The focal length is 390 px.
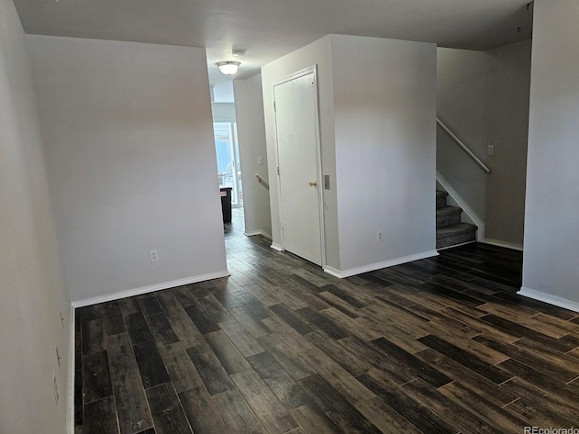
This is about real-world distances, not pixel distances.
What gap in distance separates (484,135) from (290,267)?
9.77 feet

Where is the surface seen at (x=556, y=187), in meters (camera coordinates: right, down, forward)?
(2.06, -0.23, 2.97)

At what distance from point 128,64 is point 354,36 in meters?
2.14

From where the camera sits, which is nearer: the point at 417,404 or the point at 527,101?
the point at 417,404

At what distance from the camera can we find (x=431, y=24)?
3470 mm

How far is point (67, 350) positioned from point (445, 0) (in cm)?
365

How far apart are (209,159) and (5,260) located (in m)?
2.90

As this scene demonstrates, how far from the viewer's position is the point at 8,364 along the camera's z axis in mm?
1024

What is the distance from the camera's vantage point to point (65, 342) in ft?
8.42

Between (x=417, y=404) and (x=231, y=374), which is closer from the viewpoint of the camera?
(x=417, y=404)

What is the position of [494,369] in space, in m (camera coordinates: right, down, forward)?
(1.22, 0.91, 2.29)

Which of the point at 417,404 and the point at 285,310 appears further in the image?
the point at 285,310

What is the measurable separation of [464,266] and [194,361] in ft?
9.80

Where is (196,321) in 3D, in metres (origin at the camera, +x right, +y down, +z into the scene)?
(-0.77, 0.87, 3.19)

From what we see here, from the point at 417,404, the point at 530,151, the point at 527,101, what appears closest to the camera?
the point at 417,404

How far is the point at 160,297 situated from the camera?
3.74m

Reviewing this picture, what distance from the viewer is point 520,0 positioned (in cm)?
298

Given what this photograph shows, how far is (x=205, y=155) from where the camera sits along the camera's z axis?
13.1 feet

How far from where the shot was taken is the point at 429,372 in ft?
7.51

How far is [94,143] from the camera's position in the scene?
3.49 m

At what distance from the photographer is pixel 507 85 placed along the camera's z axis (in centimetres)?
455

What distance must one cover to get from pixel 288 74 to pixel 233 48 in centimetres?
75

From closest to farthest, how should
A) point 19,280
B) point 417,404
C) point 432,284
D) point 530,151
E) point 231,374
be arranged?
point 19,280 < point 417,404 < point 231,374 < point 530,151 < point 432,284
